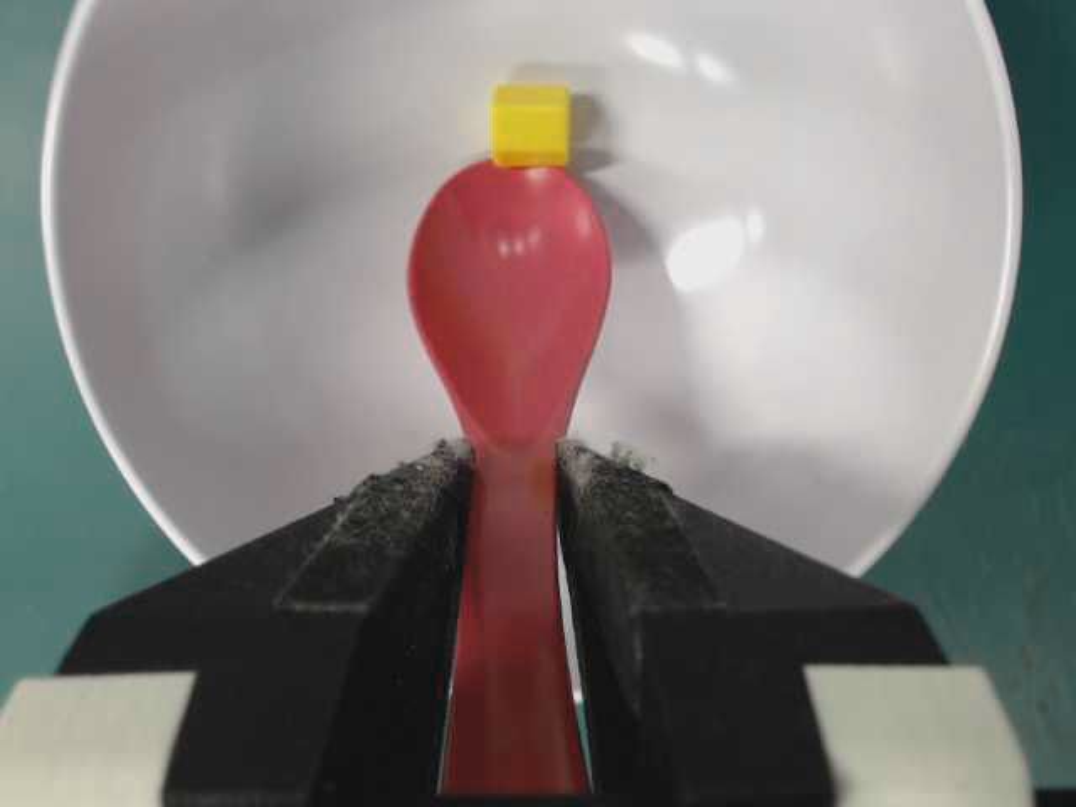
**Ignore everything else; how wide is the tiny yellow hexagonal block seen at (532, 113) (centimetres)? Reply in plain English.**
From the image, the width of the tiny yellow hexagonal block seen at (532, 113) is estimated at 1.4 centimetres.

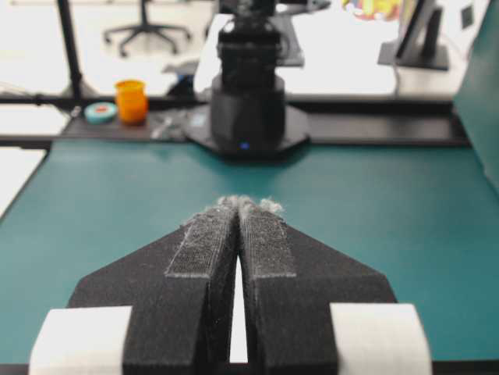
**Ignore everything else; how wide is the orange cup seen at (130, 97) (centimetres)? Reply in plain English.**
From the image, the width of the orange cup seen at (130, 97) is estimated at 5.6 centimetres.

